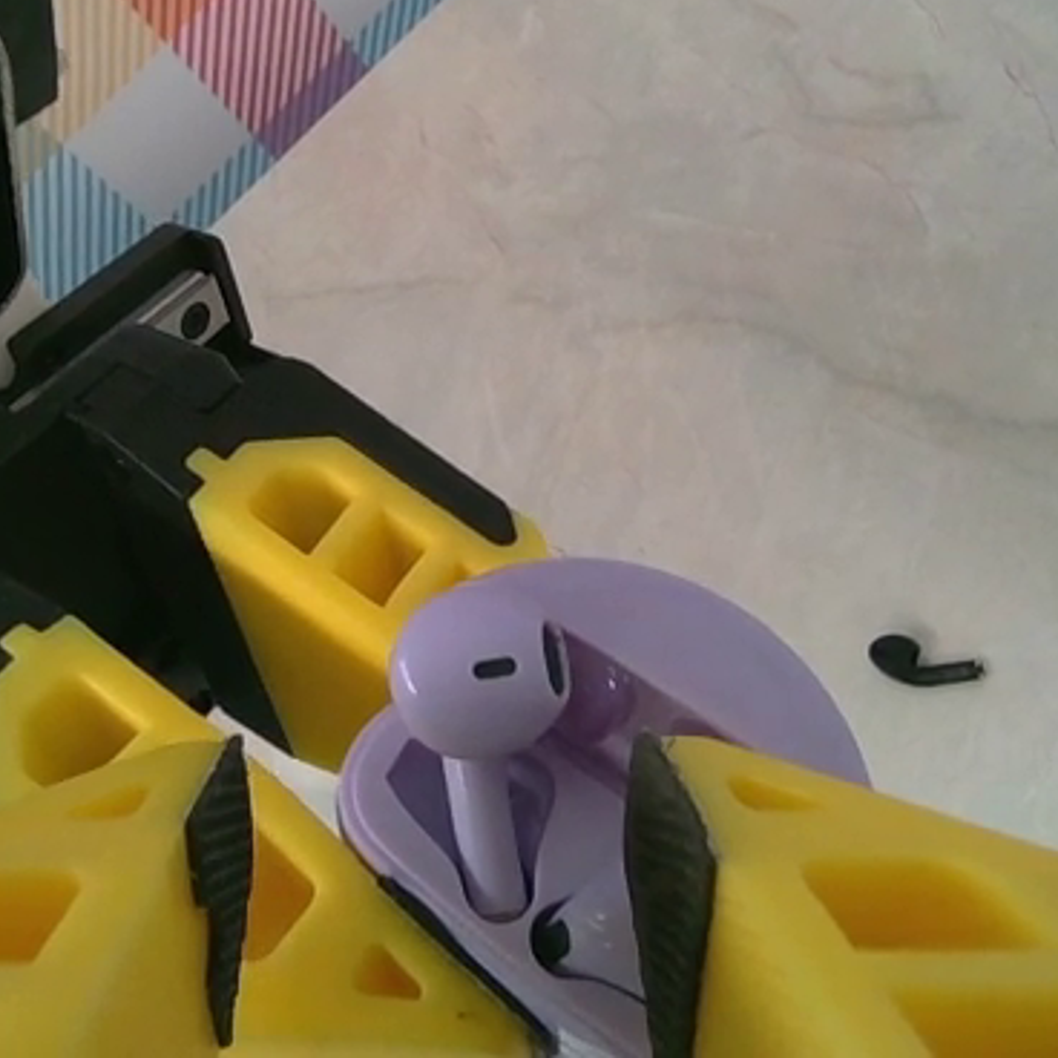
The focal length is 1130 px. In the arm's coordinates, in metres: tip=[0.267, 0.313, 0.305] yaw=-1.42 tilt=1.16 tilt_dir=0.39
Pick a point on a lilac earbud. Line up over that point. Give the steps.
Lilac earbud: pixel (484, 728)
Spot straight below the gripper: (521, 844)
Error right in the picture ≈ 0.001 m
Error up in the picture ≈ 0.008 m
Picture right, in the arm's axes = (cos(yaw), sin(yaw)) = (cos(-1.42), sin(-1.42)) = (0.150, -0.989)
Picture up, in the arm's axes = (-sin(yaw), cos(yaw)) = (0.989, 0.150)
Move = error right × picture right + error up × picture up = 0.001 × (0.150, -0.989) + 0.008 × (0.989, 0.150) = (0.008, 0.000) m
New position = tip + move = (0.267, 0.313) + (0.008, 0.000) = (0.275, 0.313) m
Distance to move = √(0.008² + 0.000²) = 0.008 m
Already lined up (within 0.02 m)? 0.008 < 0.02, so yes
